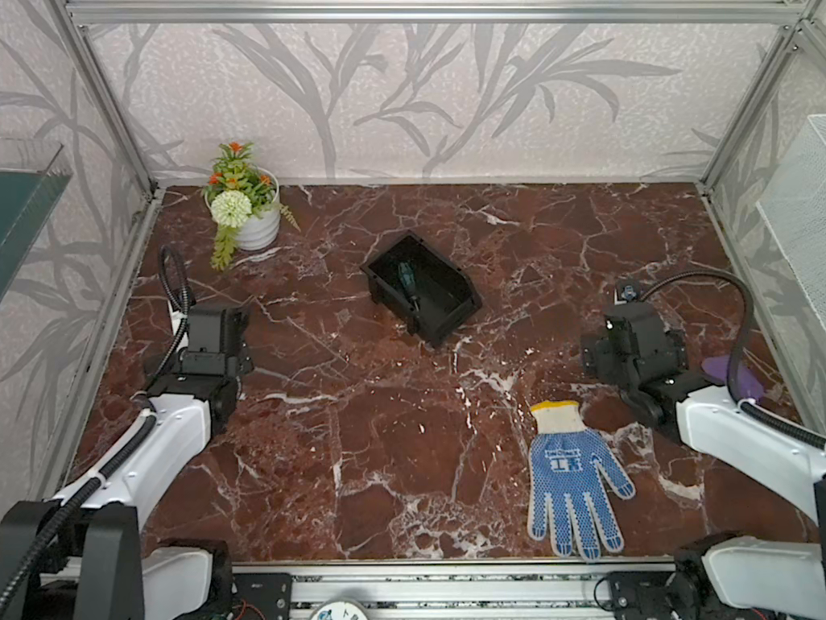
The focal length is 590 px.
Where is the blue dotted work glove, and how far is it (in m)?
(571, 466), 0.861 m
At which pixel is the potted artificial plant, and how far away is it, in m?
(241, 197), 0.990 m
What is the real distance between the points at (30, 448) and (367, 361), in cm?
52.7
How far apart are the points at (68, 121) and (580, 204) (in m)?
0.963
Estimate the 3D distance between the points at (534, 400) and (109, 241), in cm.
84.2
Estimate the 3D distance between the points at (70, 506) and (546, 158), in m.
1.034
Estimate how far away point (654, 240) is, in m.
1.160
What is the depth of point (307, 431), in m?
0.902
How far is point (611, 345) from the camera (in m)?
0.739
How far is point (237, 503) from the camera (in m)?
0.839
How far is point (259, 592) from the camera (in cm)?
76.6
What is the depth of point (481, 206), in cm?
119.9
